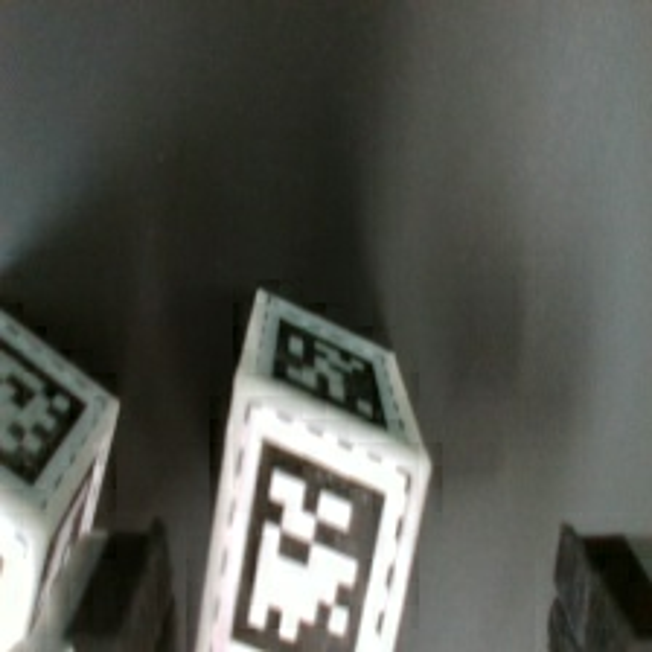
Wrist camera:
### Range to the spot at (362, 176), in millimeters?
93 mm.

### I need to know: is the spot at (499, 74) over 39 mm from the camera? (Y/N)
Y.

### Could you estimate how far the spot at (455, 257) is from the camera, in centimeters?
9.7 cm.

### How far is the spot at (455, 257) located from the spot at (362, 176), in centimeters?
2.2 cm.

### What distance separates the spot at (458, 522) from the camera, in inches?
4.2 in.

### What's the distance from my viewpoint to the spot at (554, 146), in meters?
0.095 m.

